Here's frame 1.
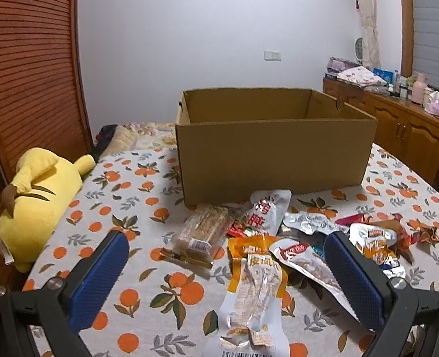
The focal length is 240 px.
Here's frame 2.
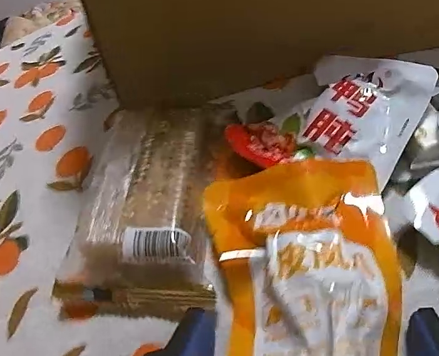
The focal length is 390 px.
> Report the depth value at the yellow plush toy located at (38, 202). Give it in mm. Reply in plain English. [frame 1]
Close to 412 mm.
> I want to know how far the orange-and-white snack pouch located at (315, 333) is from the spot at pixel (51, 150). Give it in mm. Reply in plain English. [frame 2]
Straight line: 170 mm.
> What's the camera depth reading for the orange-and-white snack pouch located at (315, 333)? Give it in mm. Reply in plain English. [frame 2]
106 mm, roughly.
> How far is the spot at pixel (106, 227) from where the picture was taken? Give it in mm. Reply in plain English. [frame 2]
About 133 mm.
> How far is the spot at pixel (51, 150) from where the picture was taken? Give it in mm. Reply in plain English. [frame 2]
Depth: 203 mm.
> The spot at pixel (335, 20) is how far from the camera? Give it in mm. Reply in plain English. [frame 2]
It's 179 mm away.
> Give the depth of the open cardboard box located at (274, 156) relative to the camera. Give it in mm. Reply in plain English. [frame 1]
Maybe 304 mm.
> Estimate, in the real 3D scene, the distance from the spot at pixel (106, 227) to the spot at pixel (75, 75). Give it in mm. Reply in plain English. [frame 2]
About 163 mm apart.
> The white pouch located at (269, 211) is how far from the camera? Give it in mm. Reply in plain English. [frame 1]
Somewhere near 286 mm.
